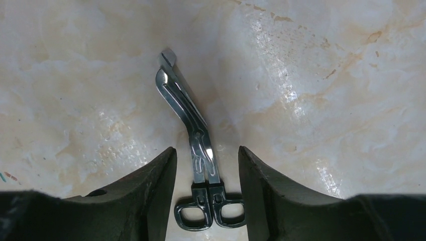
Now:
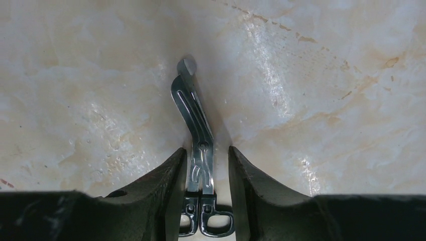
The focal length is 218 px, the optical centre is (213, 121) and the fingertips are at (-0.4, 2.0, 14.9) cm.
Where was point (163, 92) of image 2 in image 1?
[147, 79]
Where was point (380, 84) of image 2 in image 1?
[364, 61]
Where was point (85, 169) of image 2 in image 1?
[80, 161]
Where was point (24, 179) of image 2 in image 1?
[26, 172]
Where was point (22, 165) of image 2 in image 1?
[23, 158]
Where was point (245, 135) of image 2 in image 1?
[231, 120]
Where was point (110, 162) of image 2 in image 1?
[103, 152]
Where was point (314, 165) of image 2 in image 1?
[305, 150]
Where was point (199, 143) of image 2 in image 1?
[194, 132]
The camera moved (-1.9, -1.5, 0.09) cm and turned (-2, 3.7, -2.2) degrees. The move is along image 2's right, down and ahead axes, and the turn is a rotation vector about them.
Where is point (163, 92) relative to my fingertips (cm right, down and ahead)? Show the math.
Same point in image 1: (147, 79)
Lens distortion: small
Without the rotation = (147, 79) rotated by (2, -3.7, 2.2) degrees = (133, 67)
Disparity in x = 133 - 163 = -30 px
Pixels from centre = 133 - 213 = -80 px
Depth = (focal length * move right - pixels from centre * move ahead) / disparity = (218 * (-1.9) - (-80) * 0.09) / (-30) = (-414.2 - (-7.2)) / (-30) = -407 / (-30) = 13.6 cm
Right of the camera = (x - centre x) * depth / focal length = (163 - 213) * 13.6 / 218 = -3.1 cm
Down from the camera = (y - centre y) * depth / focal length = (92 - 121) * 13.6 / 218 = -1.8 cm
Offset = (right, down, depth) - fingertips = (-3.1, -1.8, 13.6) - (-0.4, 2.0, 14.9) = (-2.7, -3.8, -1.3) cm
Between the fingers? no
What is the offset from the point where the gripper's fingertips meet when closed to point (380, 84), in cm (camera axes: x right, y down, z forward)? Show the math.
Same point in image 1: (364, 61)
Lens distortion: small
Without the rotation = (364, 61) rotated by (2, -3.7, 2.2) degrees = (348, 61)
Disparity in x = 348 - 380 = -32 px
Pixels from centre = 348 - 213 = 135 px
Depth = (focal length * move right - pixels from centre * move ahead) / disparity = (218 * (-1.9) - 135 * 0.09) / (-32) = (-414.2 - 12.15) / (-32) = -426.35 / (-32) = 13.3 cm
Right of the camera = (x - centre x) * depth / focal length = (380 - 213) * 13.3 / 218 = 10.2 cm
Down from the camera = (y - centre y) * depth / focal length = (84 - 121) * 13.3 / 218 = -2.3 cm
Offset = (right, down, depth) - fingertips = (10.2, -2.3, 13.3) - (-0.4, 2.0, 14.9) = (10.6, -4.3, -1.6) cm
Between the fingers? no
